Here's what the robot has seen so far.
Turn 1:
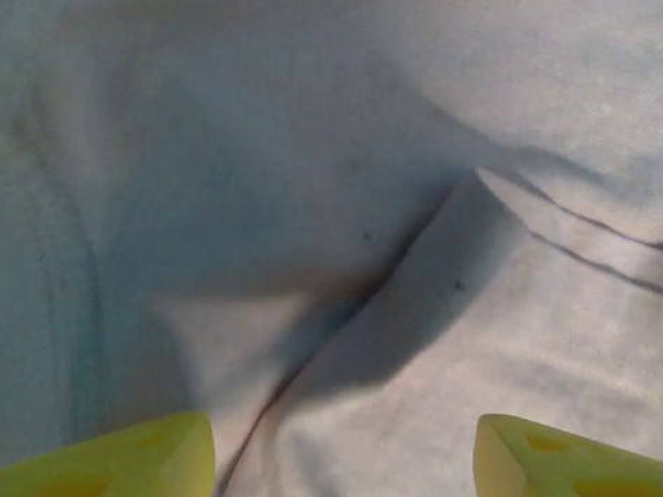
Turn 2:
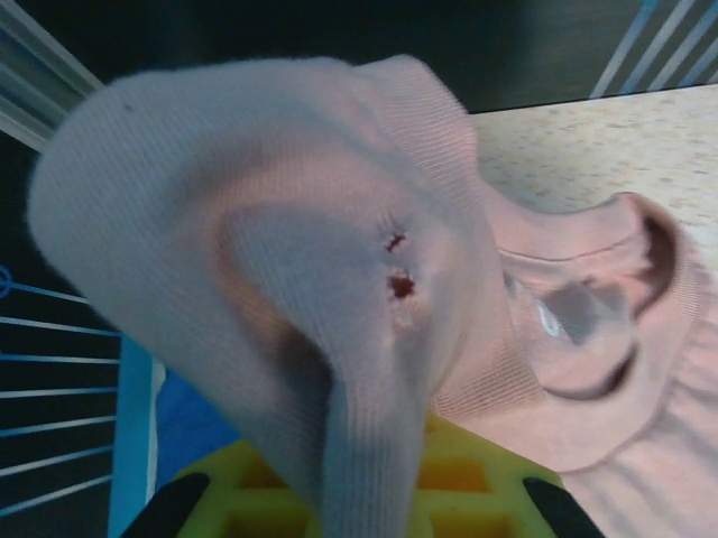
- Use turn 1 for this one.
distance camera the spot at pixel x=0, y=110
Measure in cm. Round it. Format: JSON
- {"estimate_cm": 10}
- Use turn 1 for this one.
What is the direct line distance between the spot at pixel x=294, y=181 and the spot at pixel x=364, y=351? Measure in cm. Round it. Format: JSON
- {"estimate_cm": 4}
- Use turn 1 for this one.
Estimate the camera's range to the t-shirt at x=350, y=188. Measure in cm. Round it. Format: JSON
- {"estimate_cm": 12}
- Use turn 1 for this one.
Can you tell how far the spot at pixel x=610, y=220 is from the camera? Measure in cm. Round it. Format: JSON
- {"estimate_cm": 14}
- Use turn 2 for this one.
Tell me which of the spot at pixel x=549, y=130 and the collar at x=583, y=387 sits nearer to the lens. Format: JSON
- {"estimate": "collar at x=583, y=387"}
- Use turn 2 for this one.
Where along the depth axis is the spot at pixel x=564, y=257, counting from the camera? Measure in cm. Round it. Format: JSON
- {"estimate_cm": 24}
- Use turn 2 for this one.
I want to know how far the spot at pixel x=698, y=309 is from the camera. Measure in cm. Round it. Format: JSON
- {"estimate_cm": 25}
